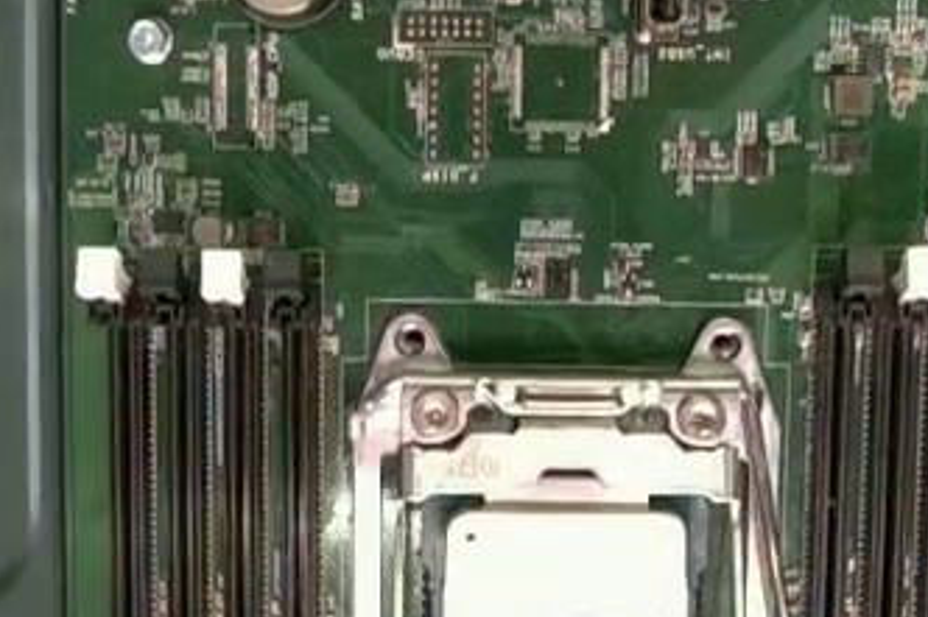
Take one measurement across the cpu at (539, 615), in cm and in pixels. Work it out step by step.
True size ≈ 4.3 cm
Opposite edges: (443, 615), (689, 615)
Size in the image = 689 - 443 = 246 px
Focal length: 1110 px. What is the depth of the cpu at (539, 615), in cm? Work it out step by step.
Distance = focal length × true size / size in the image = 1110 × 4.3 / 246 = 19.4 cm
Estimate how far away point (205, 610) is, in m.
0.20
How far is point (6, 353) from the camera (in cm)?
18.4
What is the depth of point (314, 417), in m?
0.20
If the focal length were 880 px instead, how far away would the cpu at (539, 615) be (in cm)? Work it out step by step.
Distance = focal length × true size / size in the image = 880 × 4.3 / 246 = 15.4 cm
